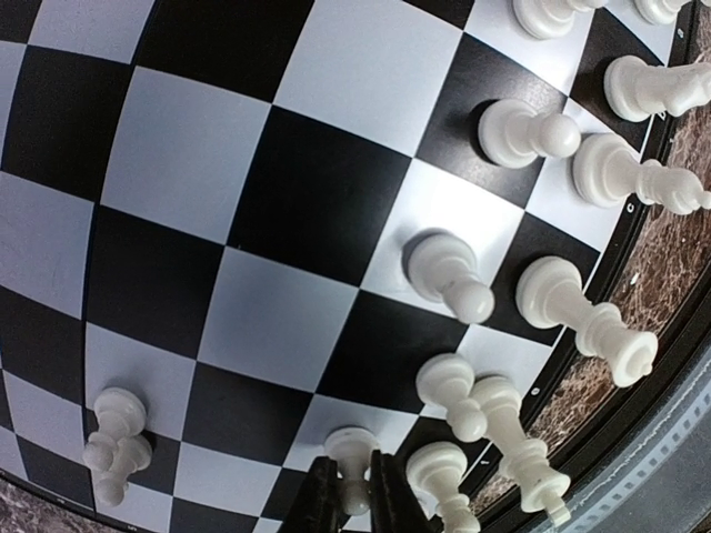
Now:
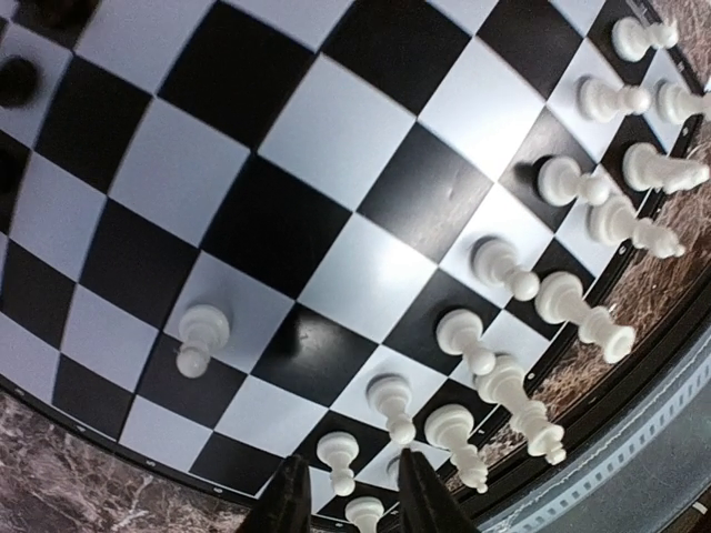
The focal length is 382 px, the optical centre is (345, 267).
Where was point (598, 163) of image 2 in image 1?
[568, 96]
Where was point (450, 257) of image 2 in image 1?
[374, 272]
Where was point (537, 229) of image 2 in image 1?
[495, 206]
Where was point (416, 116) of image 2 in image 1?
[271, 99]
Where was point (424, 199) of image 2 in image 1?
[313, 206]
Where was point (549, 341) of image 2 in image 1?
[550, 347]
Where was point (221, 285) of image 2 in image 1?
[117, 355]
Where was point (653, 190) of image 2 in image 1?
[657, 116]
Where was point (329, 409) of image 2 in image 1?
[282, 467]
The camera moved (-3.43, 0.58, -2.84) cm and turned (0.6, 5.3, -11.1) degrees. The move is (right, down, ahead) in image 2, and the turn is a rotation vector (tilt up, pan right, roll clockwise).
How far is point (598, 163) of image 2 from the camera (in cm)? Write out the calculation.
In image 1: (568, 96)
Lens distortion: too large to triangulate
Estimated depth ≈ 11.1 cm
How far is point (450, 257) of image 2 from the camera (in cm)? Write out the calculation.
In image 1: (374, 272)
Lens distortion: small
Without the rotation = (374, 272) rotated by (-0.6, -5.3, 11.1) degrees = (337, 278)
Disparity in x = 337 − 450 = -113 px
Pixels from centre = 337 − 345 = -8 px
Depth = (focal length × move right − pixels from centre × move ahead) / disparity = (382 × (-3.43) − (-8) × (-2.84)) / (-113) = (-1310.26 − 22.72) / (-113) = -1332.98 / (-113) = 11.8 cm
